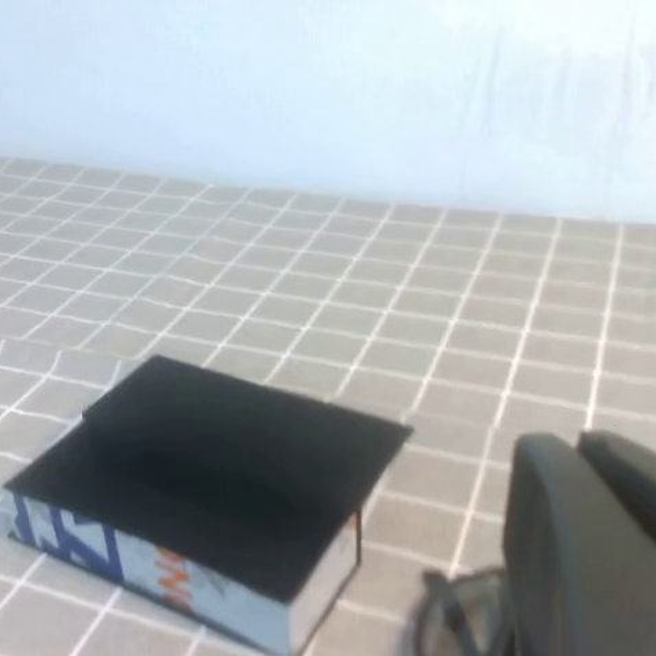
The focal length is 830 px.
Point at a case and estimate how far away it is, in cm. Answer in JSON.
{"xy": [211, 472], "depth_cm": 41.0}
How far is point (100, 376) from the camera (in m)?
0.575
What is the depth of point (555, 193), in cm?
71.6
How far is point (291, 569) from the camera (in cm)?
35.9
